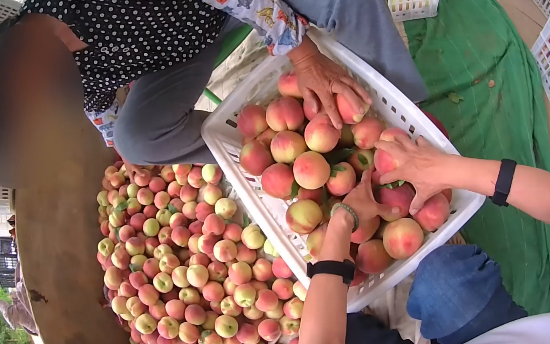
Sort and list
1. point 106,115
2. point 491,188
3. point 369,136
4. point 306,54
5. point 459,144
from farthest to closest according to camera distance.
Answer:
1. point 106,115
2. point 459,144
3. point 369,136
4. point 306,54
5. point 491,188

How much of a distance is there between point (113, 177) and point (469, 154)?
4.521 feet

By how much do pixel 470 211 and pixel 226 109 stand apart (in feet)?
1.76

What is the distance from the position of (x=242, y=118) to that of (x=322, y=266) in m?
0.37

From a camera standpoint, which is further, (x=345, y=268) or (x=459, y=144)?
(x=459, y=144)

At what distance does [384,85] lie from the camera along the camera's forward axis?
397mm

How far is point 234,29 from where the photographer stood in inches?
22.51

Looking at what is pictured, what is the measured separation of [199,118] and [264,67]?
0.614 feet

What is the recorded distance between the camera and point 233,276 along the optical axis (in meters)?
0.69

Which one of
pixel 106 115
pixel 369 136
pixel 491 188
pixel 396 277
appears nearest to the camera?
pixel 491 188

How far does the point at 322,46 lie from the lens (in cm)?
48.1

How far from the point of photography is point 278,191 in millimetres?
493

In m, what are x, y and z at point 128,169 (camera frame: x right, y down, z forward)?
(-0.590, -0.010, 0.866)

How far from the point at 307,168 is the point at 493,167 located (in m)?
0.32

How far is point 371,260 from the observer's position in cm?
41.5

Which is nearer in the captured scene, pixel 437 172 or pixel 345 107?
pixel 437 172

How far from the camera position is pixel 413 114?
0.38 meters

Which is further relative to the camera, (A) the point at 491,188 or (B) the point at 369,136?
(B) the point at 369,136

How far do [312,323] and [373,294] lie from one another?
155mm

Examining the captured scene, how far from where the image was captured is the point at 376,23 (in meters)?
0.33

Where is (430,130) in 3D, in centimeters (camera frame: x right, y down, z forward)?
(26.3, -7.1, 35.5)

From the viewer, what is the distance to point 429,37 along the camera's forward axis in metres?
0.64

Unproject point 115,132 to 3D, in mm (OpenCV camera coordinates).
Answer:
(-305, -75, 394)
